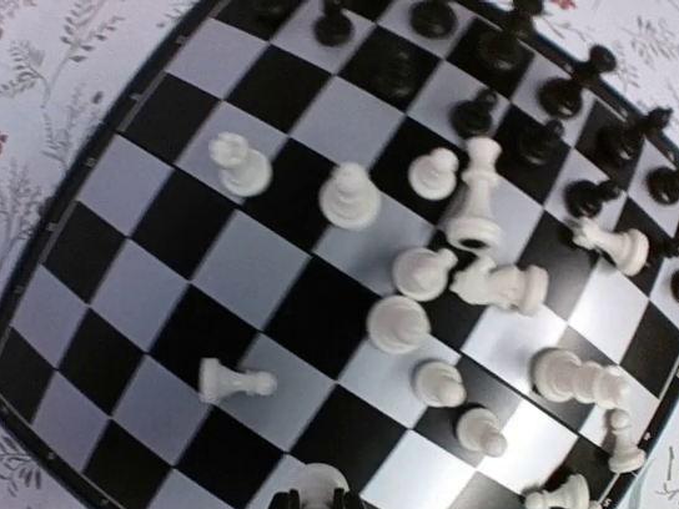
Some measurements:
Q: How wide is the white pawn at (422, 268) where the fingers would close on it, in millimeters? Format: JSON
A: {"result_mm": 18}
